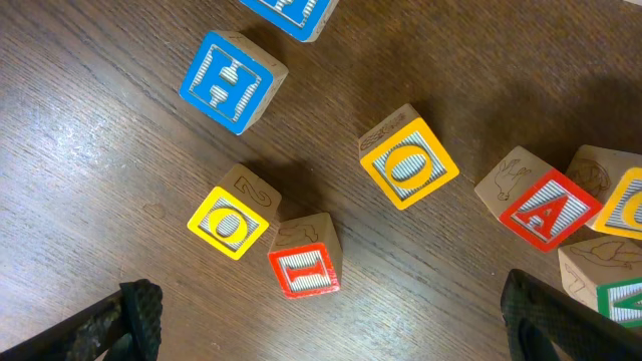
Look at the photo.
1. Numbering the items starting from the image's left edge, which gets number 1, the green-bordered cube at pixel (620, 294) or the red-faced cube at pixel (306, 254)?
The red-faced cube.
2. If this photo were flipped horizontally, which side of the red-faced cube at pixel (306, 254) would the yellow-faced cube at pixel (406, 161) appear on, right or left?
Left.
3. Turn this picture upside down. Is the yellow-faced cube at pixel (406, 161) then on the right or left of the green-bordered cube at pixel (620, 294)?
Right.
